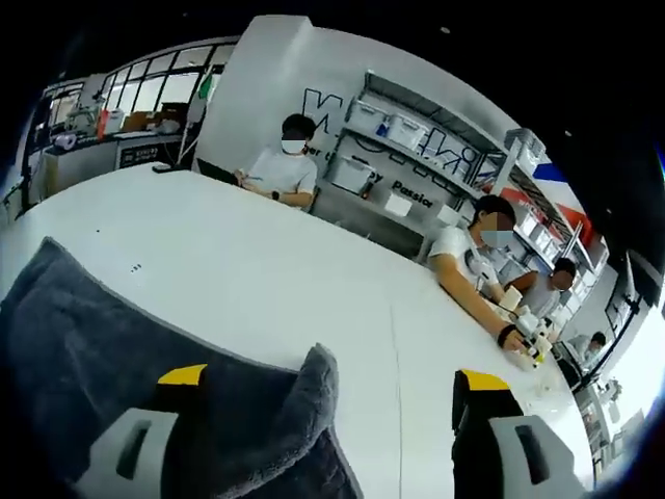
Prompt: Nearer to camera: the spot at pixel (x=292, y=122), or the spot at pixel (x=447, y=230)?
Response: the spot at pixel (x=447, y=230)

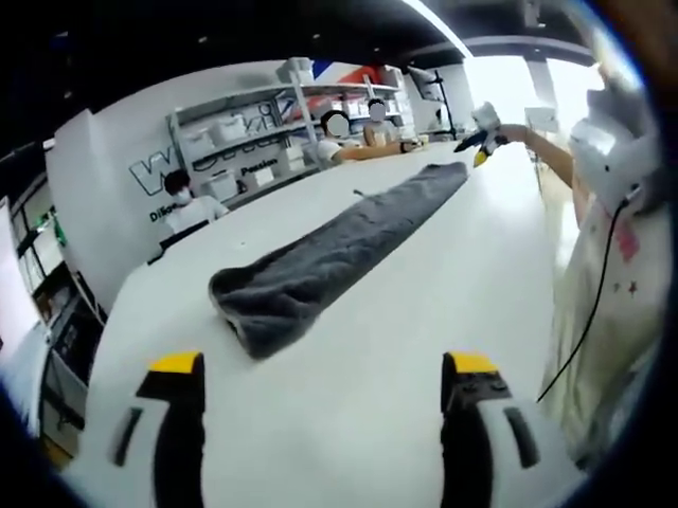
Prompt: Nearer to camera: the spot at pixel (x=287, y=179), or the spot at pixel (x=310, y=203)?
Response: the spot at pixel (x=310, y=203)

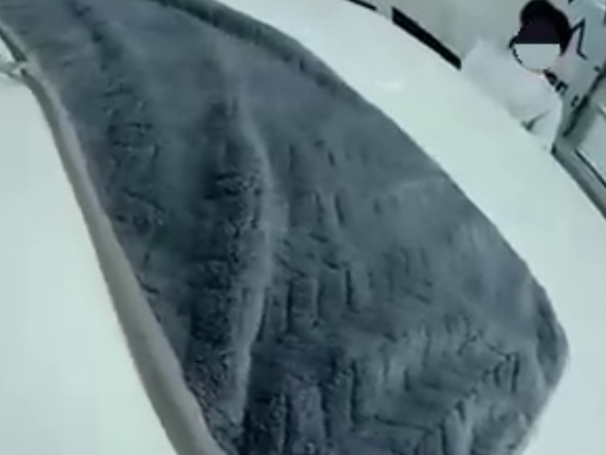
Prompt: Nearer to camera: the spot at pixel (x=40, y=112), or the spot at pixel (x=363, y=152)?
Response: the spot at pixel (x=40, y=112)

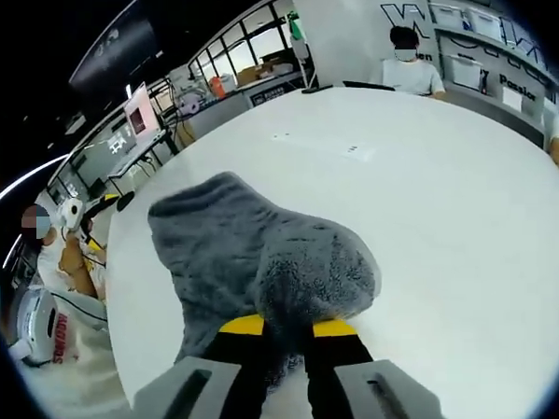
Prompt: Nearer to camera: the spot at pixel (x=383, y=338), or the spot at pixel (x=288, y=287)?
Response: the spot at pixel (x=288, y=287)

